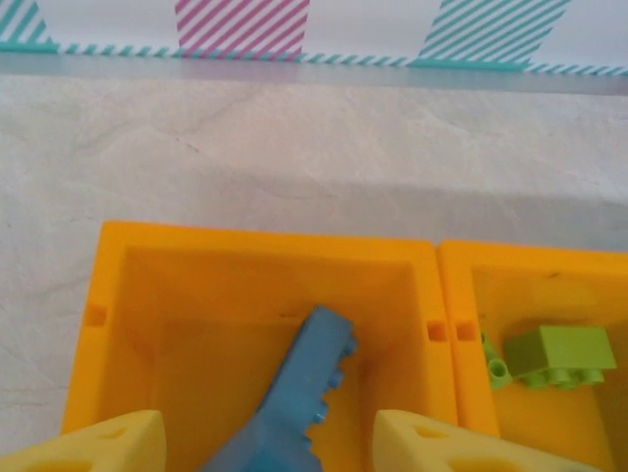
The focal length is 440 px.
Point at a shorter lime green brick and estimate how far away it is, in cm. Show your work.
Pixel: (562, 356)
Edge pixels: (559, 326), (559, 386)
Apparent size = 386 − 326 = 60 px
Physical size ≈ 2.6 cm
Depth = focal length × physical size ÷ apparent size = 440 × 2.6 ÷ 60 = 19.1 cm
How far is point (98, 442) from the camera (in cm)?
7.5
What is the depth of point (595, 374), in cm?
18.6
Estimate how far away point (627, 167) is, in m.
0.283
